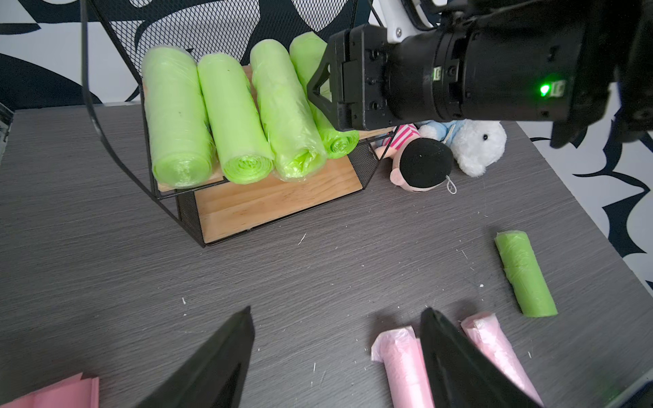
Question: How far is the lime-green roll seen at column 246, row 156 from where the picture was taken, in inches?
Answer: 8in from the camera.

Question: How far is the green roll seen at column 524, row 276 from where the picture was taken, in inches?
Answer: 16in from the camera.

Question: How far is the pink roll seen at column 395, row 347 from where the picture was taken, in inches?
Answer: 12in from the camera.

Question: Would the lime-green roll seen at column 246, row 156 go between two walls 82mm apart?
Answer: Yes.

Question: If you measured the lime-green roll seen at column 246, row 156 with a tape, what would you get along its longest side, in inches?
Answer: I'd put the lime-green roll seen at column 246, row 156 at 6in.

